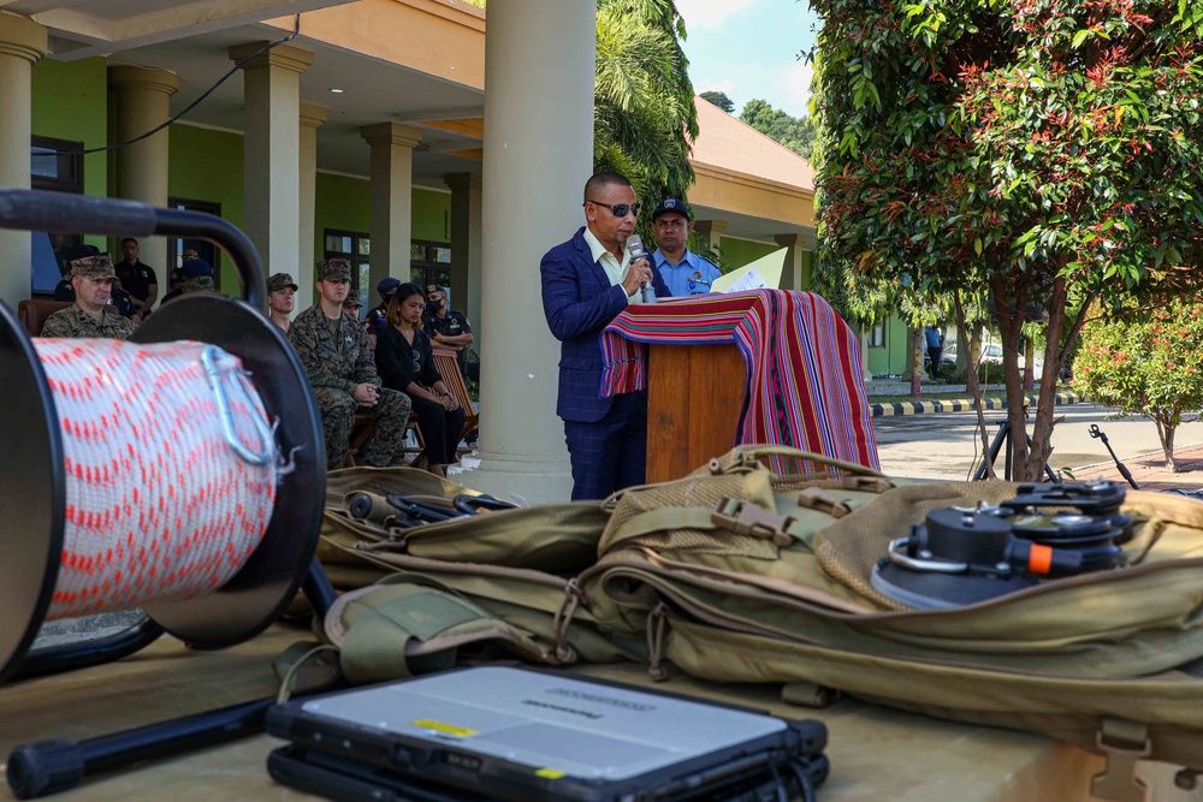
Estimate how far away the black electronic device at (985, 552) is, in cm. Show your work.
Edge pixels: (870, 580), (1125, 513)
Physical size ≈ 35.8 cm
Size in pixels = √((1125 − 870)² + (580 − 513)²) = 264 px
Focal length ≈ 1180 px
Distance from the camera = focal length × physical size ÷ size in pixels = 1180 × 35.8 ÷ 264 = 160.0 cm
